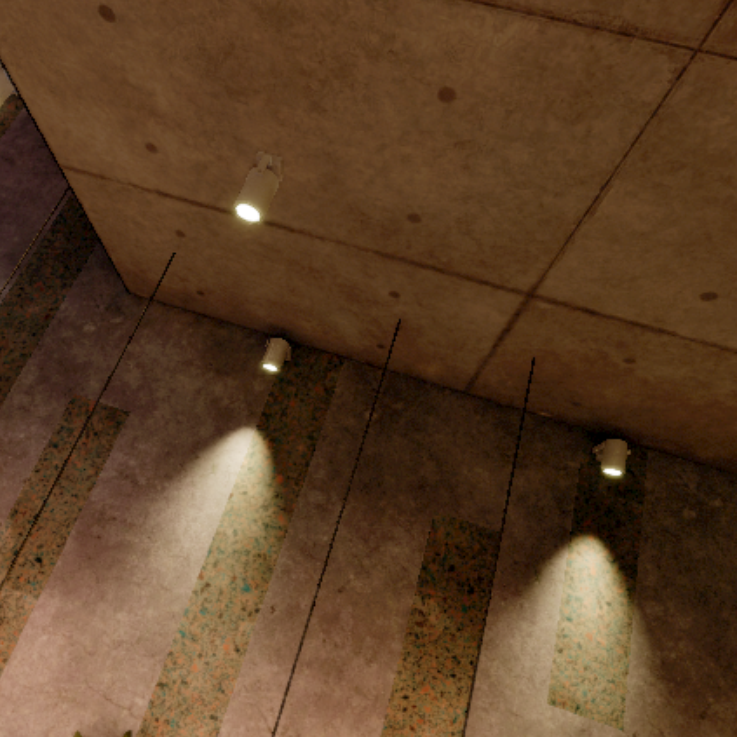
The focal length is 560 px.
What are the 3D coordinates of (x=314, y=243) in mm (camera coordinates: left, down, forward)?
(342, -762, 3389)

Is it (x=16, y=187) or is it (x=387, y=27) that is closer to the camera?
(x=387, y=27)

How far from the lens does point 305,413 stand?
14.6 feet

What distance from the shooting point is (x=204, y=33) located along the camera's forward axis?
231 centimetres

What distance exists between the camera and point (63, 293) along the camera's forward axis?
4.68 meters

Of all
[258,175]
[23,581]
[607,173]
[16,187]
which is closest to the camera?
[607,173]

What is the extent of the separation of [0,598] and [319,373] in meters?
2.83

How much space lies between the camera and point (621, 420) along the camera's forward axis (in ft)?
14.2

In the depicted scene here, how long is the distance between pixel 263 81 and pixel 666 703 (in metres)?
4.49

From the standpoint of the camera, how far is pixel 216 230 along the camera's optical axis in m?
3.55

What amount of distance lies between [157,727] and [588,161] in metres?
4.05

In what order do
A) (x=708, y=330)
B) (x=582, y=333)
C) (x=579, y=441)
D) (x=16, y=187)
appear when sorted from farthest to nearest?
(x=16, y=187) > (x=579, y=441) > (x=582, y=333) > (x=708, y=330)

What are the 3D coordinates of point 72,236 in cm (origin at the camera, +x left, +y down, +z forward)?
(274, -122, 493)

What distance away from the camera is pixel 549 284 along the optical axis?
10.4 feet

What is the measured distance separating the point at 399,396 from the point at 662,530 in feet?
7.16

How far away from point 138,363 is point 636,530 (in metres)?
4.10

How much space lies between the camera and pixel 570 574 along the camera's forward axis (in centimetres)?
416

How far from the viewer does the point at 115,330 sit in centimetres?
459

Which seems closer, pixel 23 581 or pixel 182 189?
pixel 182 189

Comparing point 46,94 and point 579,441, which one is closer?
point 46,94

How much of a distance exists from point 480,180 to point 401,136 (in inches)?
16.4

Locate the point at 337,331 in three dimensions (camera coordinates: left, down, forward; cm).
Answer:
(26, -28, 432)

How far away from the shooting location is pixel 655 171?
238 centimetres
